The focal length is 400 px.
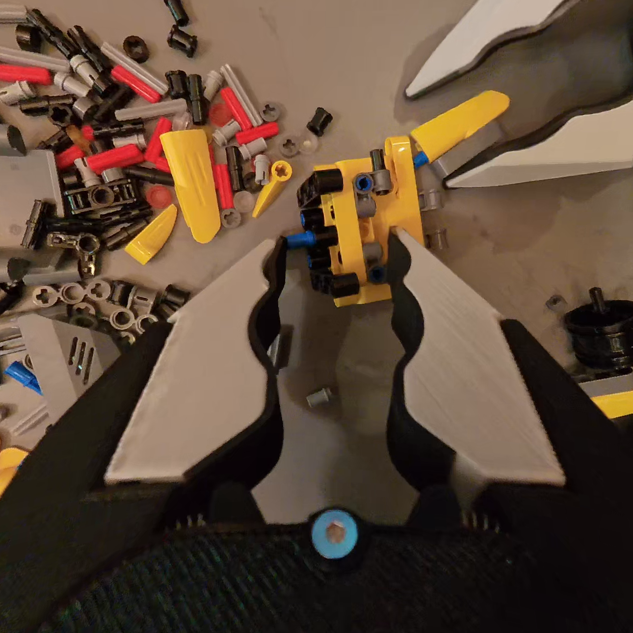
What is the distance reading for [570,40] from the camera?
165mm

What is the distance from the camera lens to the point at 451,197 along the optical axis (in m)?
0.165

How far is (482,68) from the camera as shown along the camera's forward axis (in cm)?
16.0

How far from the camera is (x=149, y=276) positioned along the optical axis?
14.7cm

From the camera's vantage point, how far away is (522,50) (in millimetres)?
162

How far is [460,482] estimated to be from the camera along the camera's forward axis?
66mm

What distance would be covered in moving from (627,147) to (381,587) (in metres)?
0.147

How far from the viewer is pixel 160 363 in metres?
0.086

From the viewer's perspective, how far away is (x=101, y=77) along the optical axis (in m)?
0.128

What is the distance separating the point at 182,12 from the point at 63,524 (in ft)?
0.498

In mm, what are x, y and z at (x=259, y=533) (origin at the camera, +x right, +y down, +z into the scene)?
(-7, 28, 55)

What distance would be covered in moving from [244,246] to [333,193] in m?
0.042

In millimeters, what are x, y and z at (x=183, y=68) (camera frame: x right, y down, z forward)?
(-48, -90, 138)

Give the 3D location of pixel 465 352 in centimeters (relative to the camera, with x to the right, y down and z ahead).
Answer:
(3.3, 0.7, 8.6)

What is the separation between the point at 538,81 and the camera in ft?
0.542

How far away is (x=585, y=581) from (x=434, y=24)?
187 millimetres
